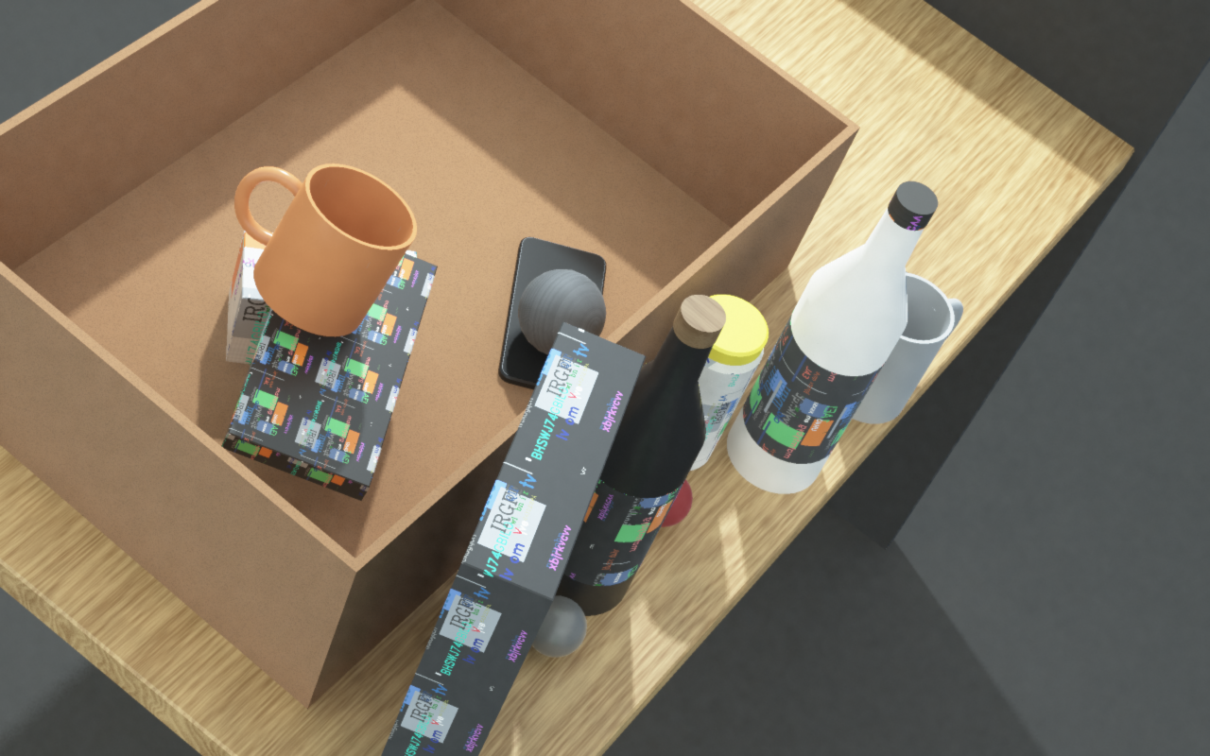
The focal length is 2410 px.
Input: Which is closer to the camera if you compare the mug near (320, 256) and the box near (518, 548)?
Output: the box
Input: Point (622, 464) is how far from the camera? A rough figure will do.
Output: approximately 1.6 meters
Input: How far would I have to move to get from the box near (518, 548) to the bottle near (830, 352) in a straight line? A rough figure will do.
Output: approximately 0.4 meters
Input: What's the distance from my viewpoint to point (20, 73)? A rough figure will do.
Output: approximately 2.8 meters
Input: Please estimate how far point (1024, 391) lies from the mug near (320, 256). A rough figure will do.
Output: approximately 1.5 meters
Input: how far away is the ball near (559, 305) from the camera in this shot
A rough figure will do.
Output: approximately 1.8 meters
